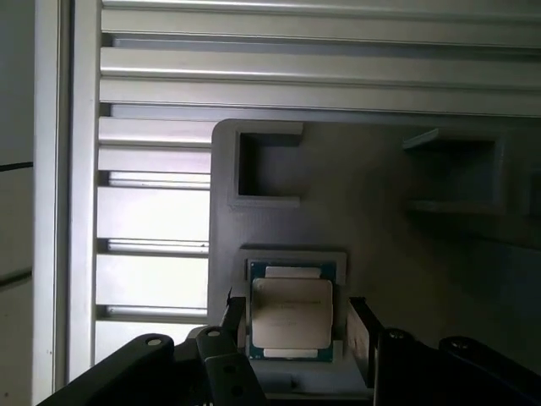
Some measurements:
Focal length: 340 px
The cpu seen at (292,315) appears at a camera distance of 17.5cm.
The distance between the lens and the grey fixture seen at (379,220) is 18.8cm.
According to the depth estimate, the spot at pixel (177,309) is 19.8cm from the camera.
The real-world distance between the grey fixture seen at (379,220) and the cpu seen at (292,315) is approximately 7.1cm.
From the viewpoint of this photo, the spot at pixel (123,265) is 19.6cm away.
